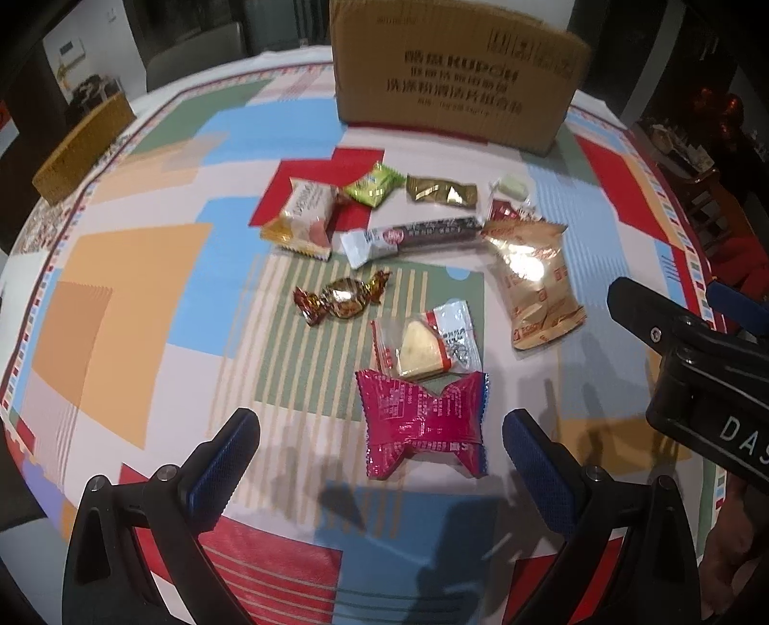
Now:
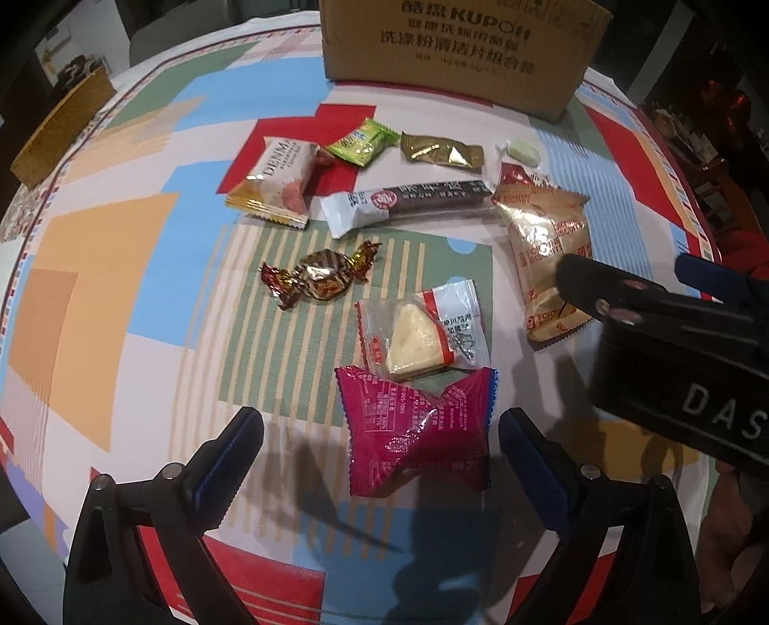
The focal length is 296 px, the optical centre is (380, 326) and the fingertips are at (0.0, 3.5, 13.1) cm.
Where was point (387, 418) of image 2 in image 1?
[398, 408]
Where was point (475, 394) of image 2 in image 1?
[468, 391]
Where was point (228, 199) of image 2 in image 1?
[262, 233]
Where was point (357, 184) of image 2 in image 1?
[371, 222]
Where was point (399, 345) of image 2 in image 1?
[407, 354]
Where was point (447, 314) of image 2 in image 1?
[445, 329]
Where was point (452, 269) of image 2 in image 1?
[449, 292]
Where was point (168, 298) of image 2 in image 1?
[208, 315]
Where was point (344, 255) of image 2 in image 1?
[362, 282]
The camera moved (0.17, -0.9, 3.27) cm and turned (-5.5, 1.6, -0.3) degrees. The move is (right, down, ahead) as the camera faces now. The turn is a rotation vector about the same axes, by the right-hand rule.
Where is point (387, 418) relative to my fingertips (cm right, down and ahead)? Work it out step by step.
In image 1: (398, 408)
Lens distortion: small
Without the rotation = (398, 408) rotated by (5.5, -1.6, 0.3) degrees = (389, 378)
Shift in y = 378 - 418 = -40 px
Pixels from centre = 378 - 326 = 52 px
Depth = (focal length * move down - pixels from centre * move ahead) / shift = (296 * (-0.9) - 52 * 3.27) / (-40) = (-266.4 - 170.04) / (-40) = -436.44 / (-40) = 10.9 cm
Right of the camera = (x - centre x) * depth / focal length = (387 - 380) * 10.9 / 296 = 0.3 cm
Down from the camera = (y - centre y) * depth / focal length = (418 - 326) * 10.9 / 296 = 3.4 cm
Offset = (right, down, depth) - fingertips = (0.3, 3.4, 10.9) - (0.0, 3.5, 13.1) = (0.3, -0.1, -2.2) cm
Would closing now pinch that exact spot? yes
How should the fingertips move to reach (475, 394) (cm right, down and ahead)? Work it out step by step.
In image 1: (468, 391)
Lens distortion: small
Without the rotation = (468, 391) rotated by (5.5, -1.6, 0.3) degrees = (457, 362)
Shift in y = 362 - 394 = -32 px
Pixels from centre = 362 - 326 = 36 px
Depth = (focal length * move down - pixels from centre * move ahead) / shift = (296 * (-0.9) - 36 * 3.27) / (-32) = (-266.4 - 117.72) / (-32) = -384.12 / (-32) = 12.0 cm
Right of the camera ~ 4.0 cm
Down from the camera ~ 2.9 cm
Offset = (right, down, depth) - fingertips = (4.0, 2.9, 12.0) - (0.0, 3.5, 13.1) = (4.0, -0.6, -1.1) cm
Would closing now pinch that exact spot? maybe
